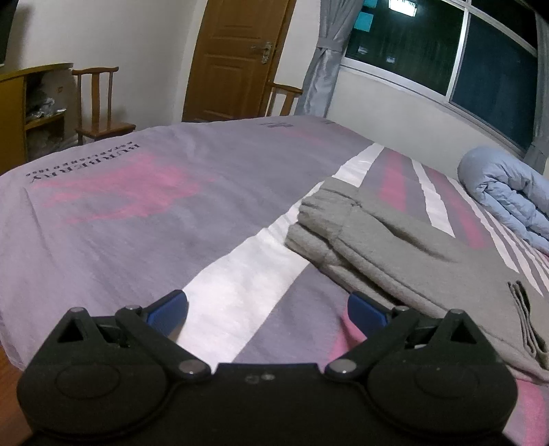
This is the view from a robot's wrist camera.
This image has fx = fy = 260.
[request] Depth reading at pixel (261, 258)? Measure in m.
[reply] 0.20
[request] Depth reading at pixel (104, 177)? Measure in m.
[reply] 0.24
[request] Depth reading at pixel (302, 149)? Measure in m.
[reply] 0.52
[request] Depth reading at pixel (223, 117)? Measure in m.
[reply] 1.80
